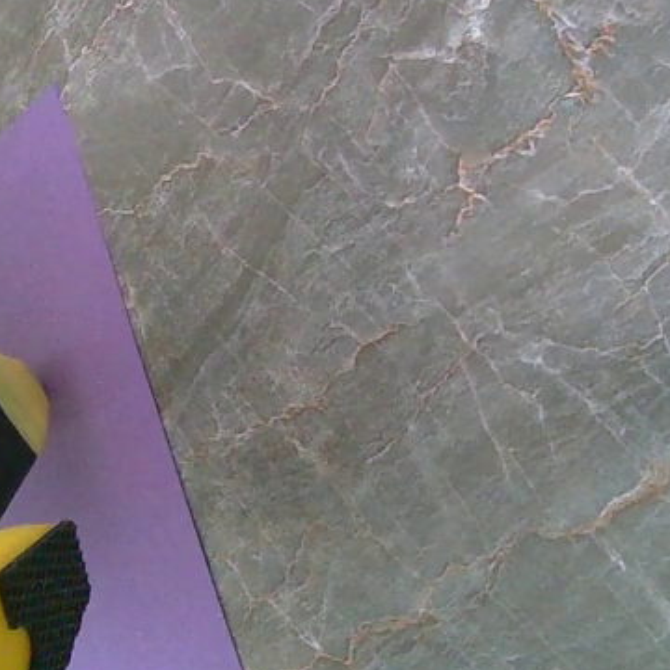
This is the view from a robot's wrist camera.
The purple paper sheet at pixel column 0, row 267, left or right of the fingertips, and how much in inches?
Answer:
5.2 to the left
How far away along the pointing direction is the purple paper sheet at pixel column 0, row 267 from the gripper fingertips in inches?
Answer:
5.9
